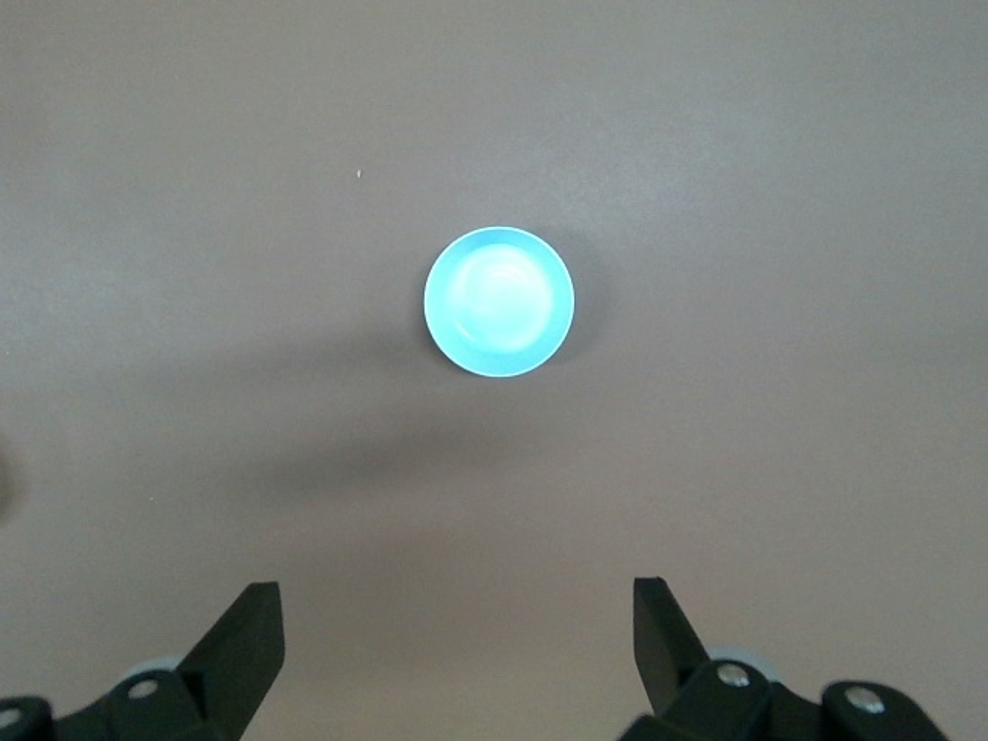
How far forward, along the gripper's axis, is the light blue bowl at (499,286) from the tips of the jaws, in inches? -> 14.3 in.
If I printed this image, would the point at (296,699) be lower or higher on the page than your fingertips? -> Lower.
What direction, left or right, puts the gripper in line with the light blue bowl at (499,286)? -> Right.
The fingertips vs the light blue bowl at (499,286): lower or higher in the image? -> Lower.
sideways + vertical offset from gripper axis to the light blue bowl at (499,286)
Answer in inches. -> Right by 0.6 in and up by 3.6 in.
